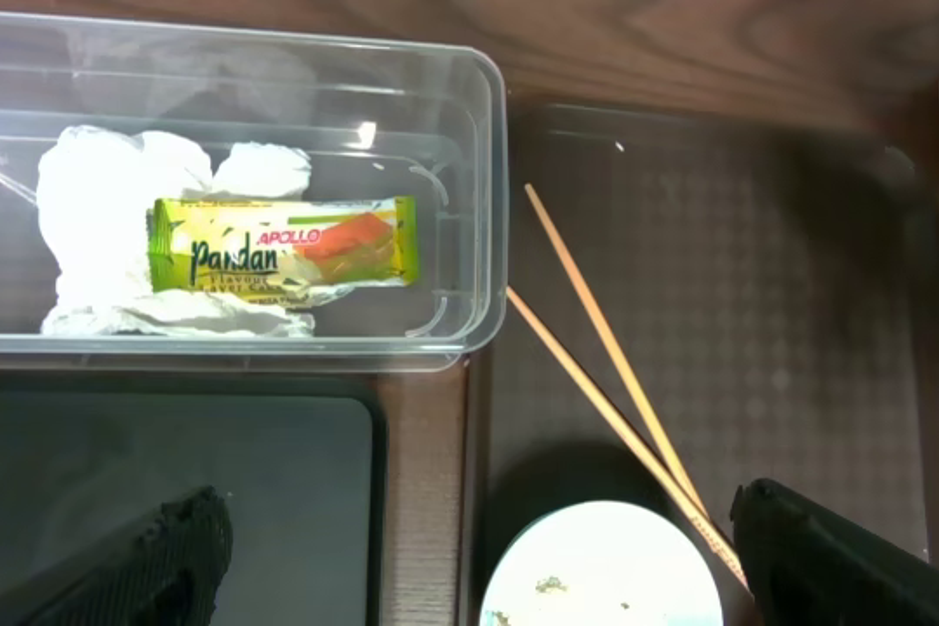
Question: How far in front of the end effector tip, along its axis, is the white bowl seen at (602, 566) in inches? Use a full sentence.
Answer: In the pointing direction, the distance still to close between the jaws and the white bowl is 5.6 inches.

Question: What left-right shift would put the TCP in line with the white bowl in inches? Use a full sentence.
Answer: To be in line with the white bowl, the fingertips should slide 2.7 inches right.

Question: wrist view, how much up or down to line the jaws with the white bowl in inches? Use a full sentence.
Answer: In the gripper's frame, the white bowl sits relative to its pointing line, up or down, at 7.2 inches down.

